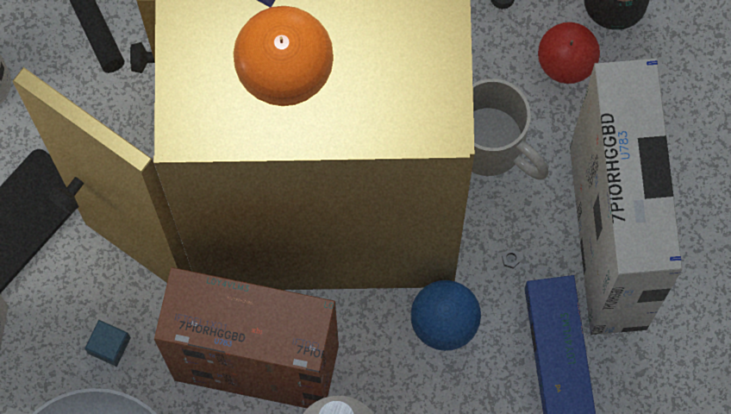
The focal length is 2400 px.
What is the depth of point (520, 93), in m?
2.258
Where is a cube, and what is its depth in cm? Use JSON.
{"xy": [108, 342], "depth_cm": 226.8}
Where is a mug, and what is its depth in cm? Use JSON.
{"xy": [502, 130], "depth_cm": 234.3}
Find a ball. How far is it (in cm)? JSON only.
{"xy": [446, 315], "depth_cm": 223.7}
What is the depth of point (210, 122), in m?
1.846
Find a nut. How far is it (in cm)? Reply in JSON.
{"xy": [515, 254], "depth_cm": 231.2}
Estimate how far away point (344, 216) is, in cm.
202.2
